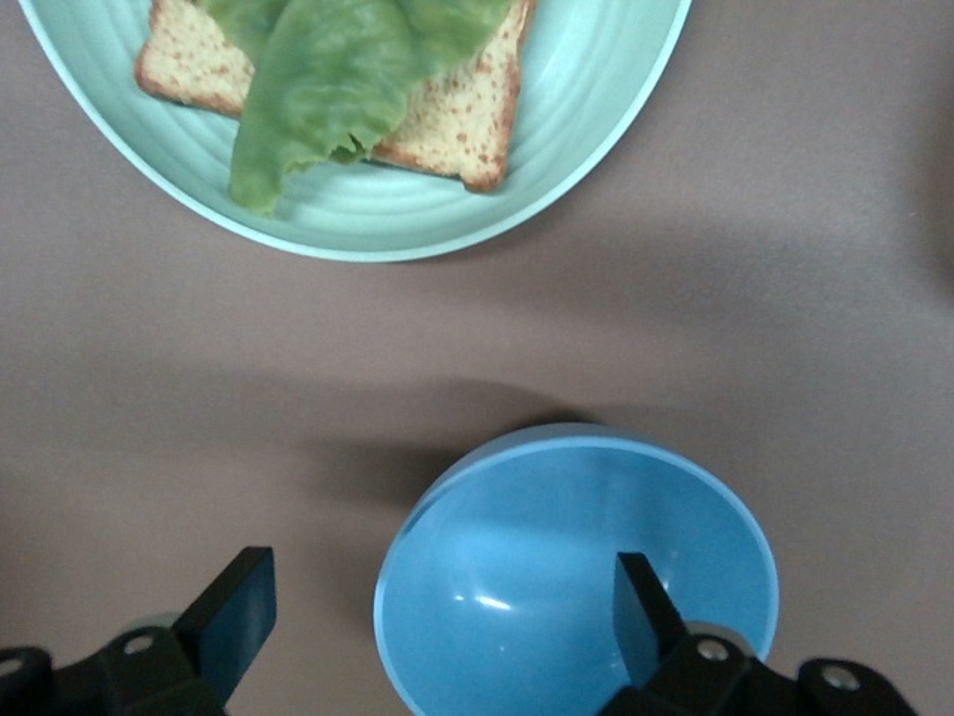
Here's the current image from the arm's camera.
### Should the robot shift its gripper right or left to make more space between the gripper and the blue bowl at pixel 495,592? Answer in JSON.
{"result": "left"}

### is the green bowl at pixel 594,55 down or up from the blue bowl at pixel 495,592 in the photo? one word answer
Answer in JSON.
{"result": "up"}

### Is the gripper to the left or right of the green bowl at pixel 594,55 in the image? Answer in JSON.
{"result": "left"}

